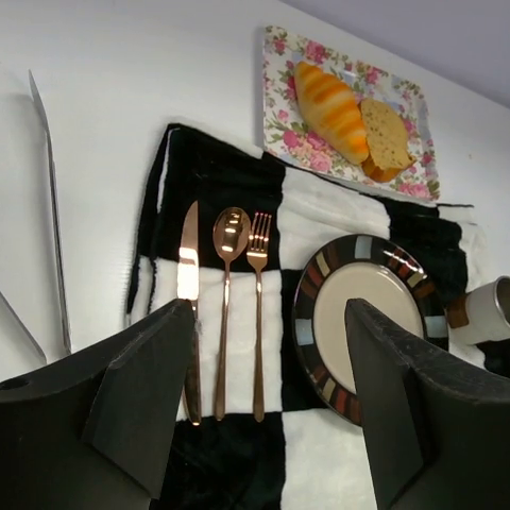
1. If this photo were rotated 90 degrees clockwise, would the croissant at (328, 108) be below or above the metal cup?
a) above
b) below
a) above
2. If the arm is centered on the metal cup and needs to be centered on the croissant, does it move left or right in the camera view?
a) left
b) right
a) left
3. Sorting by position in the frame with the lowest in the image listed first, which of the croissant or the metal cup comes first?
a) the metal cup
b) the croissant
a) the metal cup
